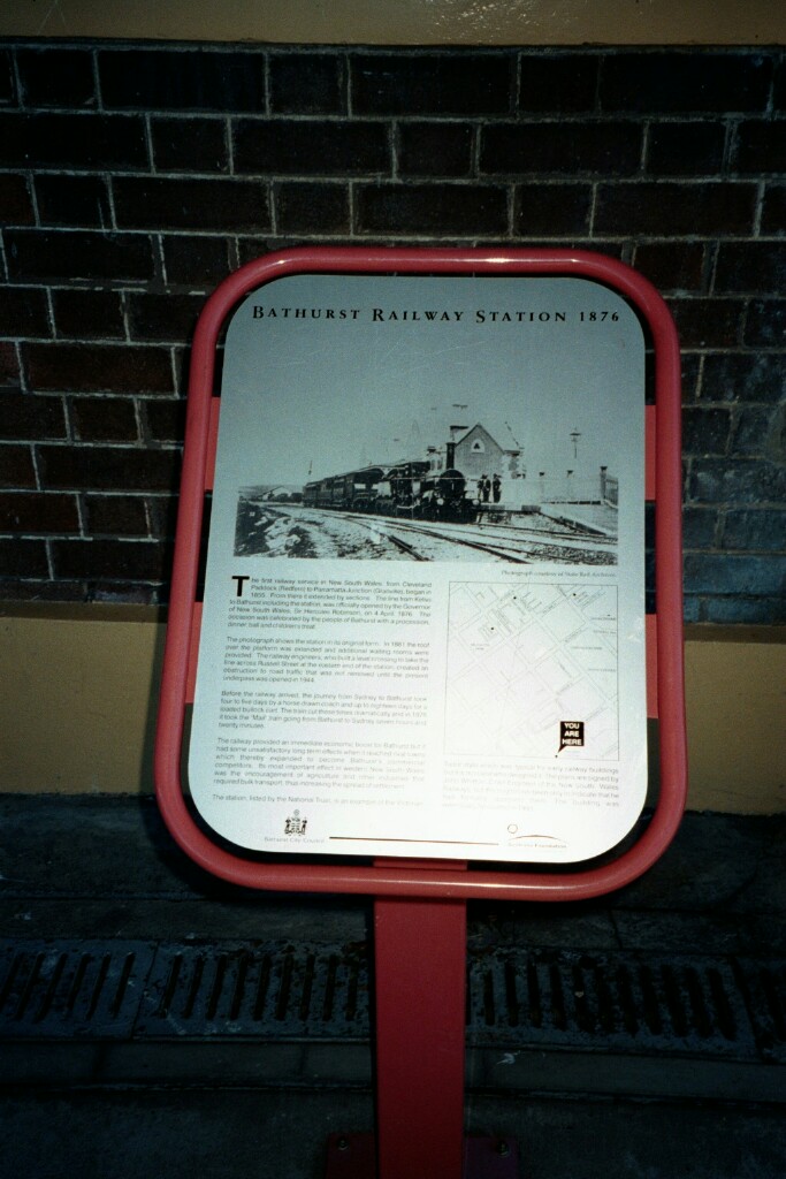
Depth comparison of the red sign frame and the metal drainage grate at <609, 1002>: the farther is the metal drainage grate.
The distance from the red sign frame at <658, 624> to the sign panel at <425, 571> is 24.7 cm.
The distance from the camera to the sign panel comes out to 114.5 cm.
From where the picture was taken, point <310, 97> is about 162.2 cm away.
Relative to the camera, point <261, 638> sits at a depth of 114.8 cm.
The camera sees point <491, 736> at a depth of 112.2 cm.
